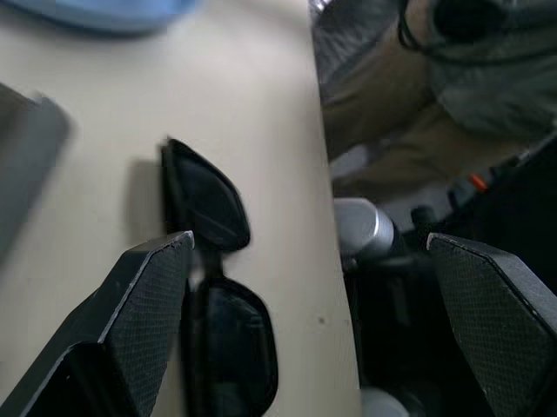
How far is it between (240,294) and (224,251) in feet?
0.08

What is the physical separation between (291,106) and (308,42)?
133 mm

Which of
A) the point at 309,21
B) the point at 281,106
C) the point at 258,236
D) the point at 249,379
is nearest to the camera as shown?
the point at 249,379

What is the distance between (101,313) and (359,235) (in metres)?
0.44

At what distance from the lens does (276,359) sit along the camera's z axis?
163 mm

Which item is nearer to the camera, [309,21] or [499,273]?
[499,273]

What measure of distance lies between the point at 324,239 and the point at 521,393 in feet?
0.56

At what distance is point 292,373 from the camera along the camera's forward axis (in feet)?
0.56

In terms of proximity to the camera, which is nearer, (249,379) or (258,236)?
(249,379)

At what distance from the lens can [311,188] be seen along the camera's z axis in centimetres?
25.1

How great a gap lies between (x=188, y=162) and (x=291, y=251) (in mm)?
80

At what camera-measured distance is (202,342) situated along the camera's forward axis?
5.61 inches

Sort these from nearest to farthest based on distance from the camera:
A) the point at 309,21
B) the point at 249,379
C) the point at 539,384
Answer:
the point at 539,384, the point at 249,379, the point at 309,21

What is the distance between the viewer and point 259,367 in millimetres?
151

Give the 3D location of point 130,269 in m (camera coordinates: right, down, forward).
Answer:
(-0.031, 0.012, 0.071)

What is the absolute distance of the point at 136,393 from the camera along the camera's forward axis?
65 millimetres

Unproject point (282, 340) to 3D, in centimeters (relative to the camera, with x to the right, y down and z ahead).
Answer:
(0.2, 6.6, 17.5)

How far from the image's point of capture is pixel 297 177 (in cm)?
24.8

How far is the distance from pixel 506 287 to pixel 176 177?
0.463 ft

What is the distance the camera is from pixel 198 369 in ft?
0.45

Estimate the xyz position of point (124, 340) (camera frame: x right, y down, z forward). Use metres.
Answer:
(-0.028, 0.023, 0.062)

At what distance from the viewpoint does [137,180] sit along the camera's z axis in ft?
0.56
